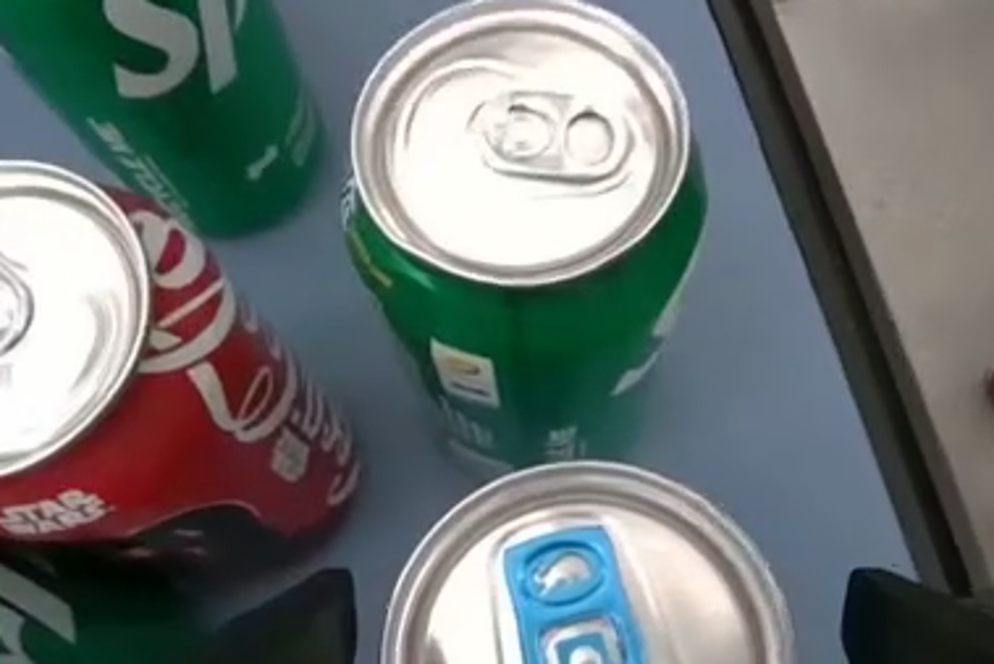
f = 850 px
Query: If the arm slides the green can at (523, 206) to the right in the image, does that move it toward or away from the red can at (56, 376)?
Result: Away from
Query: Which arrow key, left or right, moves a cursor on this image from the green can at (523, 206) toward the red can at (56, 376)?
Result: Left
